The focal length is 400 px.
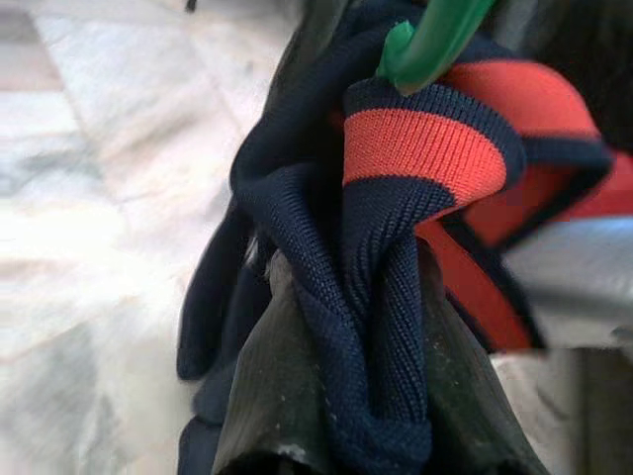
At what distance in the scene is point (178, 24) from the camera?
996 millimetres

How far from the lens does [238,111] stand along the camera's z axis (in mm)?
955

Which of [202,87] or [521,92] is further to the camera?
[202,87]

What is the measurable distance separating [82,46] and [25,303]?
0.591 metres

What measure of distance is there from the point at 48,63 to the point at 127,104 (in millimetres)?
179

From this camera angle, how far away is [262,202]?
0.077 m

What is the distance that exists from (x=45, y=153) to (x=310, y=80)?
866mm

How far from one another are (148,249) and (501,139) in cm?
78.3

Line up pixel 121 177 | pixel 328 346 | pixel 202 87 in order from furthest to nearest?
pixel 202 87 → pixel 121 177 → pixel 328 346

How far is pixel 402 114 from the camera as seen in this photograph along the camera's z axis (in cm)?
6.6

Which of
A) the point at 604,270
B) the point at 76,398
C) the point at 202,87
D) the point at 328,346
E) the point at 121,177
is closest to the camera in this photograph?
the point at 328,346

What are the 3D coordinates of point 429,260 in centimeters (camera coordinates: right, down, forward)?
(2.1, 0.4, 7.5)

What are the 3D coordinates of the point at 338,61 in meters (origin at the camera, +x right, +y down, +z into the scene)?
(0.005, -0.036, 0.081)

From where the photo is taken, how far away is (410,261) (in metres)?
0.062

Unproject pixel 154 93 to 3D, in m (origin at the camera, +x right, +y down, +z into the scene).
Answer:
(-0.368, -0.334, 0.896)

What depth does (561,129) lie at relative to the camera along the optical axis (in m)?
0.074

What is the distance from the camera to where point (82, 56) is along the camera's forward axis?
874 mm

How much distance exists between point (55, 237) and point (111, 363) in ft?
0.812

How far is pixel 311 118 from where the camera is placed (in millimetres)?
89

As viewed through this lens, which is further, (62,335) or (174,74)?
(174,74)

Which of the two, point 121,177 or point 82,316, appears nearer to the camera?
point 82,316

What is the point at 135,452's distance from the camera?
2.057ft
